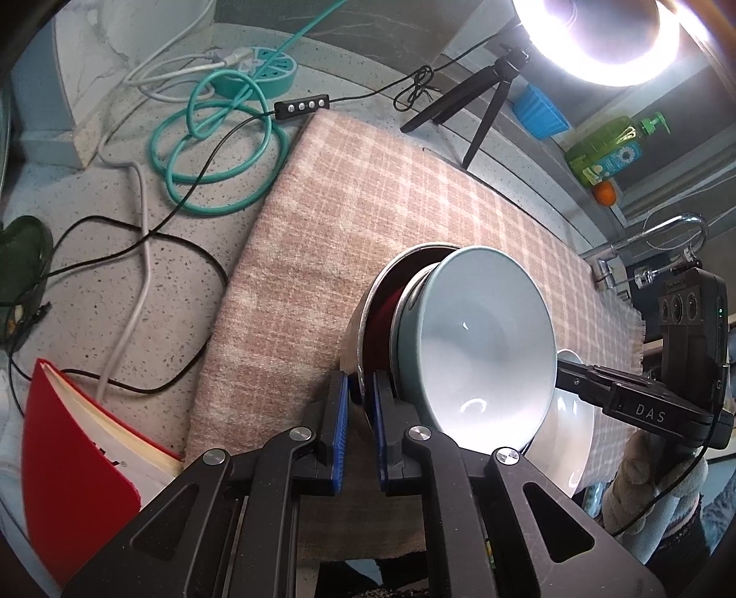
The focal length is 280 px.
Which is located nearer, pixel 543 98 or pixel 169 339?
pixel 169 339

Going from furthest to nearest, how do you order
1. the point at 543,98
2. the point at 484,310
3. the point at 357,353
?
the point at 543,98 → the point at 484,310 → the point at 357,353

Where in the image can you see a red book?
(77, 460)

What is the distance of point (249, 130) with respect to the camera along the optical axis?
24.8cm

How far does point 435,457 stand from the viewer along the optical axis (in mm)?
67

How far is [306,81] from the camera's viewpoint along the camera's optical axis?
307 millimetres

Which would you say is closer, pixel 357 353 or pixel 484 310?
pixel 357 353

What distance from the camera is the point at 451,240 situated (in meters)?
0.270

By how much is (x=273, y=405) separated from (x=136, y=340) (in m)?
0.119

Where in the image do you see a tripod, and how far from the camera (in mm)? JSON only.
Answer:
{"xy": [493, 110], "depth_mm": 278}

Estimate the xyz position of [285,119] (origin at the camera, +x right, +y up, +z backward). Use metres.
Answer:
(-0.088, 0.211, -0.263)

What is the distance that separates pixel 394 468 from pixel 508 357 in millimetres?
112

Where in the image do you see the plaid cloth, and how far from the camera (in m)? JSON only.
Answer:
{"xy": [368, 193], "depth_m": 0.243}

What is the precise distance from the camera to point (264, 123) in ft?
0.839

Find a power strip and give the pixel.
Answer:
(267, 69)

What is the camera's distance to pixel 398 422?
8.6 cm

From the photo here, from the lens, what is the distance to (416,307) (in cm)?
11.7

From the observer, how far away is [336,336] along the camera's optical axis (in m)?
0.199

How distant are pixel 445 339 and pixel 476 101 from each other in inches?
16.98

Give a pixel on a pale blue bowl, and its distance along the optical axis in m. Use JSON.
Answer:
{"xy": [483, 340], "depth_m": 0.148}

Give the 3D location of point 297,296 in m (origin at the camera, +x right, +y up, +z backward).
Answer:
(-0.046, 0.007, -0.195)

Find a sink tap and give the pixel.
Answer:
(656, 232)

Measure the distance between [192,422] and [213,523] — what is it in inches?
4.84
